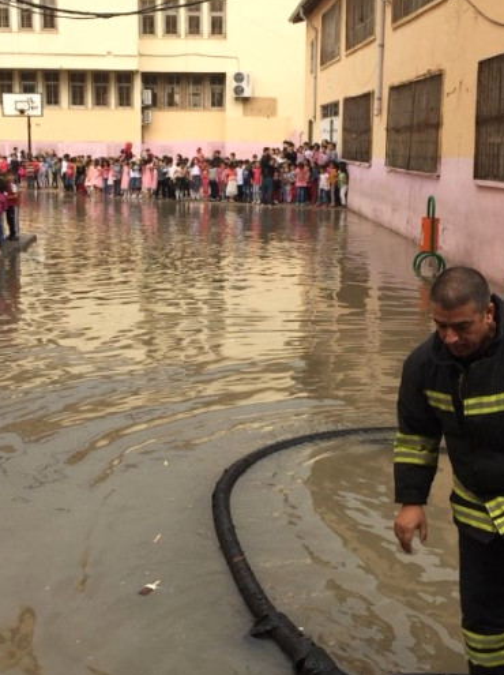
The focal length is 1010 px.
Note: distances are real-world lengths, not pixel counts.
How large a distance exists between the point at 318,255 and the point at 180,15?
2872 centimetres

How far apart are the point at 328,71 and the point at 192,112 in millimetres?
13702

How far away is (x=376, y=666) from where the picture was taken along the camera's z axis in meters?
4.03

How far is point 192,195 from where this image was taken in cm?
3791

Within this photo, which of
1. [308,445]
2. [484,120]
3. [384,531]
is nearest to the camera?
[384,531]

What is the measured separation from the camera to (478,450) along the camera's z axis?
11.0ft

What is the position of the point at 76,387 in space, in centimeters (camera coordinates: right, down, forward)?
(-142, 41, 817)

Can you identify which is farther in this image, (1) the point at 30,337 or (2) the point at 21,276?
(2) the point at 21,276

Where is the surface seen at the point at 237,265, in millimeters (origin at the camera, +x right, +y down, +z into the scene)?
(-232, -1170, 16332)

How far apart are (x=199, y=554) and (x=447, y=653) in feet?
4.69

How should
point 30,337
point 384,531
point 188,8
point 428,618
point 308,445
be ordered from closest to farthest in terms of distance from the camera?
1. point 428,618
2. point 384,531
3. point 308,445
4. point 30,337
5. point 188,8

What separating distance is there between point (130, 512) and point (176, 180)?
31049mm

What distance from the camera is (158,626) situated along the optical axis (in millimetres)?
4337

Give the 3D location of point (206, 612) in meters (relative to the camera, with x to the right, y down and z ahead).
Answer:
(-0.20, 1.21, 4.44)

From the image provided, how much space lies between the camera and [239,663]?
4.03m

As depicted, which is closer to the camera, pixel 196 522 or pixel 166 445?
pixel 196 522

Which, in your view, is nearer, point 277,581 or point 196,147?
point 277,581

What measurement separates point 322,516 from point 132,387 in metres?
2.95

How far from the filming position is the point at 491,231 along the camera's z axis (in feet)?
45.8

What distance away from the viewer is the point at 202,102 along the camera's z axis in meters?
44.9

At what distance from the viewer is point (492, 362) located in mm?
3272

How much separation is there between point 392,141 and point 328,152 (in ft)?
29.4

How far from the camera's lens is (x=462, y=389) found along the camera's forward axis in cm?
332
